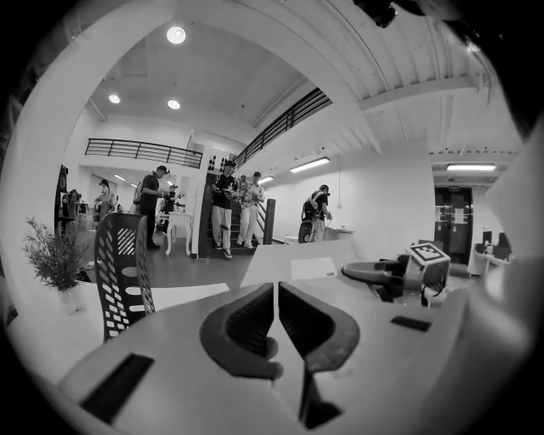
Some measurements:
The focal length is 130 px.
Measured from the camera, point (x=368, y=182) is 2.24 m away.
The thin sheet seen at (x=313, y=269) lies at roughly 0.23 m from the camera.
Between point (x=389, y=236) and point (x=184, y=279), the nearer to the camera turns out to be point (x=184, y=279).
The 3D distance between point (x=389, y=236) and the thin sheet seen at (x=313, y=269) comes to 2.63 m.
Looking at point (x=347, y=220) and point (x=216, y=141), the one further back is point (x=216, y=141).
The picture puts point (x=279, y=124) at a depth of 3.11 m.
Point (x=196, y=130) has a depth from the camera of 5.14 m.
